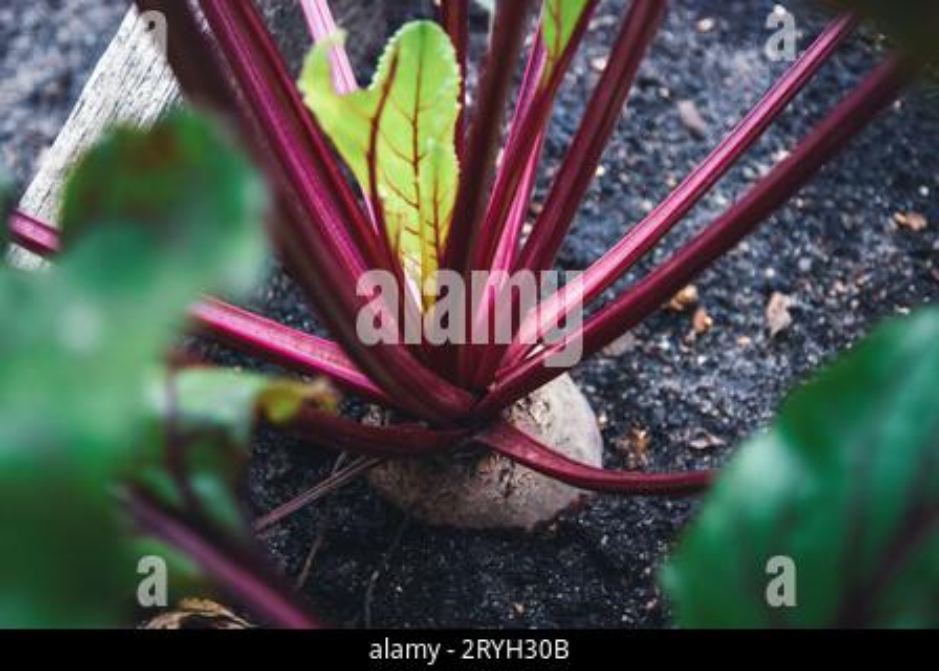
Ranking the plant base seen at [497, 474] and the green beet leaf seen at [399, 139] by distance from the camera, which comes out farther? plant base
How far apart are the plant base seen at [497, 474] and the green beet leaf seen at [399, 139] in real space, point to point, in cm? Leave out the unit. 12.9
